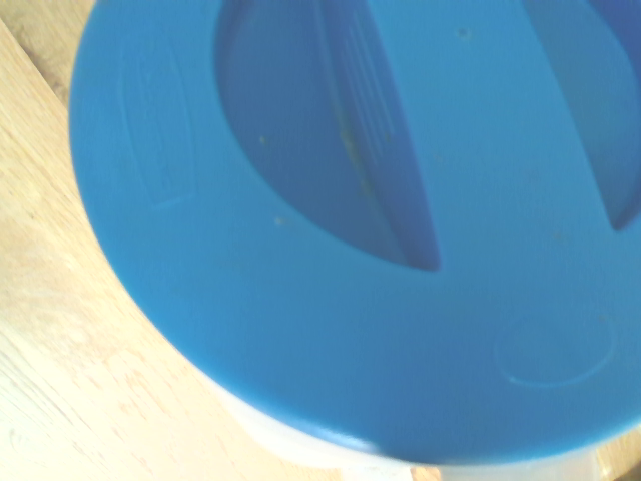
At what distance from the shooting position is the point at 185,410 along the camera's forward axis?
43.8 centimetres

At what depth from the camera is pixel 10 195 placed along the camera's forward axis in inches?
13.03

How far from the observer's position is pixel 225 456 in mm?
472

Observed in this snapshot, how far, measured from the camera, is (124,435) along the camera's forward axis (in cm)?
43.6

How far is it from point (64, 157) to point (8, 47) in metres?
0.060

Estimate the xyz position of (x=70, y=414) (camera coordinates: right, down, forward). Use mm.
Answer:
(-170, 122, 415)

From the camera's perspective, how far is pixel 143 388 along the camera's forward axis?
418 mm

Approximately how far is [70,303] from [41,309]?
0.017 meters

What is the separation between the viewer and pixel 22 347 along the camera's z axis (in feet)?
1.245

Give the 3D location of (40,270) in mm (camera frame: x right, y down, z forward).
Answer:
(-163, 21, 356)

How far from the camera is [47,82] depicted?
0.313m

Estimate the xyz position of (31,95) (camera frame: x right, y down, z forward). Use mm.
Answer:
(-147, -70, 310)

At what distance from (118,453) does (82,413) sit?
48 millimetres

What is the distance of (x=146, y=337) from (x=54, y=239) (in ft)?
0.290

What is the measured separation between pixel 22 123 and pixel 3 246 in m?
0.074

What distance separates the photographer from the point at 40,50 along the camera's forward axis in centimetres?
30.5

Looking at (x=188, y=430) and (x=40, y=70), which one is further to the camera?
(x=188, y=430)

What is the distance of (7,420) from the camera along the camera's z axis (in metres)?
0.405
